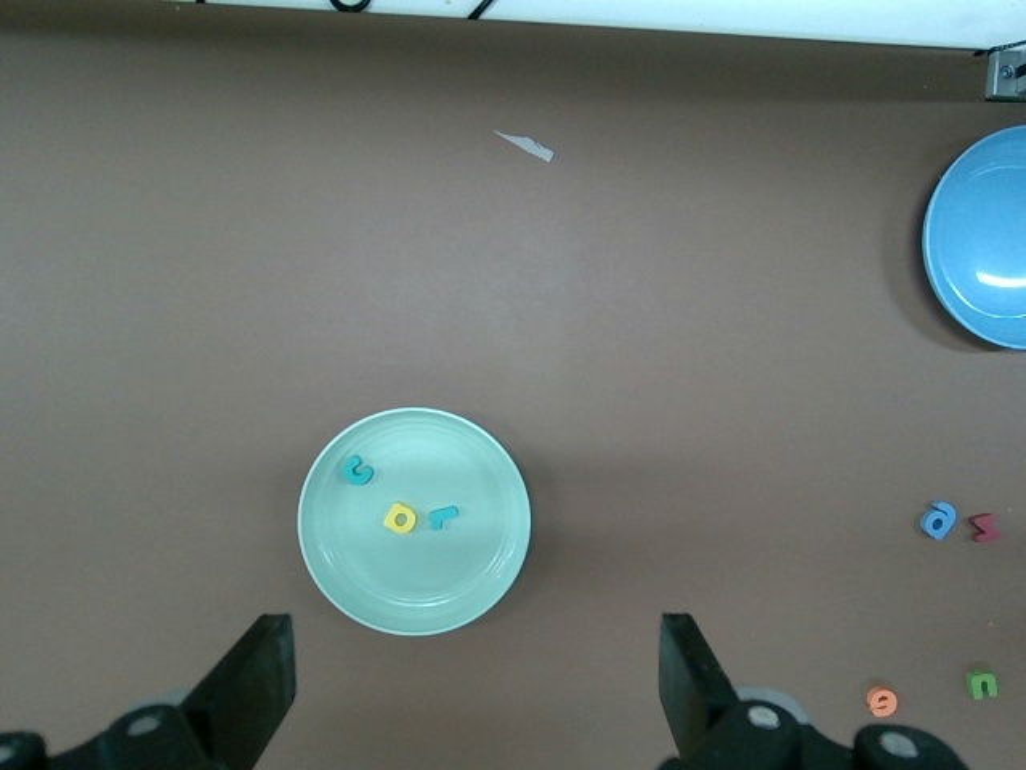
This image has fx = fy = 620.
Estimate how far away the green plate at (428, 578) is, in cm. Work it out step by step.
Physical span ≈ 19.8 cm
Edges: (298, 521), (529, 521)
Span in the image = 529 - 298 = 231 px
Distance = focal length * physical span / span in the image = 620 * 19.8 / 231 = 53.1 cm
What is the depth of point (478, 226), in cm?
54.8
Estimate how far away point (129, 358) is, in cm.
54.0
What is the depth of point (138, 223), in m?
0.53
